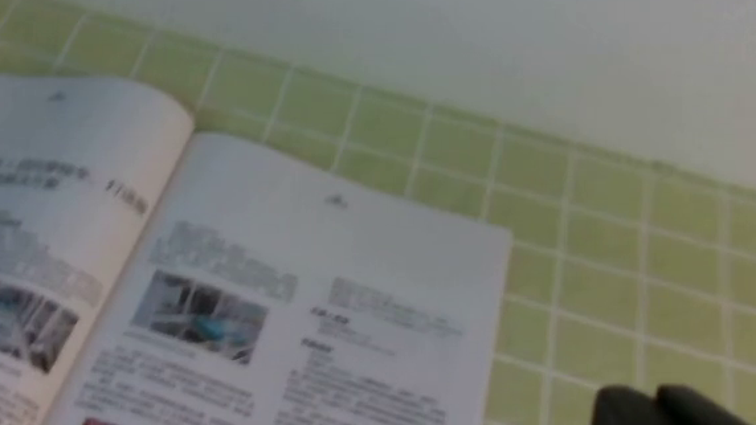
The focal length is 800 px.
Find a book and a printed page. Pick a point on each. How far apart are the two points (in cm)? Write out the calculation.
Book: at (180, 329), depth ≈ 42.0 cm
Printed page: at (281, 375), depth ≈ 41.2 cm
Difference across the image ≈ 5.8 cm
Depth difference = 42.0 - 41.2 = 0.8 cm
Total distance = √(difference across the image² + depth difference²) = √(5.8² + 0.8²) = 5.9 cm
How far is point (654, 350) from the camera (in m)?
0.444
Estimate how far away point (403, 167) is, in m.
0.502
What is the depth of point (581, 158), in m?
0.519
